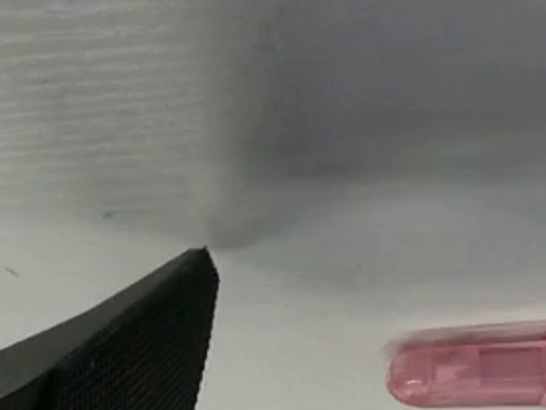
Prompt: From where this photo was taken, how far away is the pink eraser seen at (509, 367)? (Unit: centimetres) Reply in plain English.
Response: I'd estimate 18.0 centimeters.

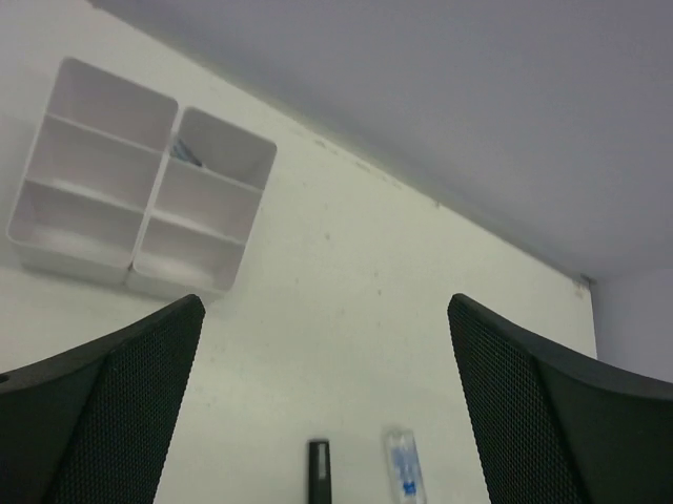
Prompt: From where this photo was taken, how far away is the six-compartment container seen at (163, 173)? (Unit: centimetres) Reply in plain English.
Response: I'd estimate 36.5 centimeters.

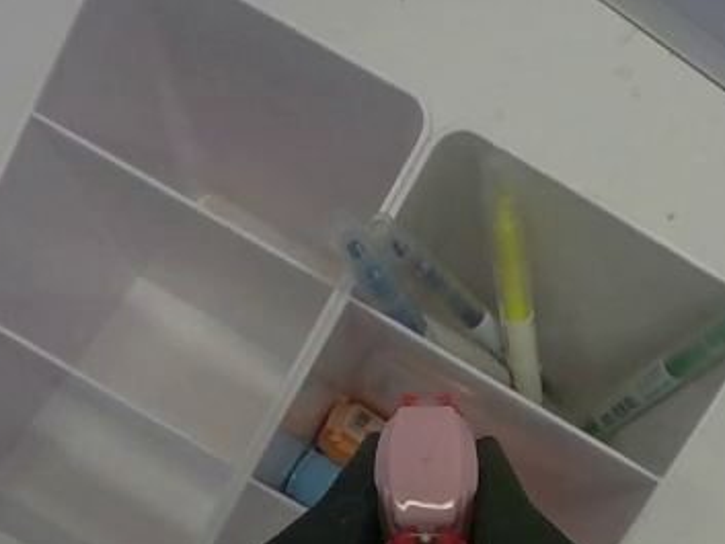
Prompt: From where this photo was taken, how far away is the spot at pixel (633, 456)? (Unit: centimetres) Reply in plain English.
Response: I'd estimate 22.0 centimeters.

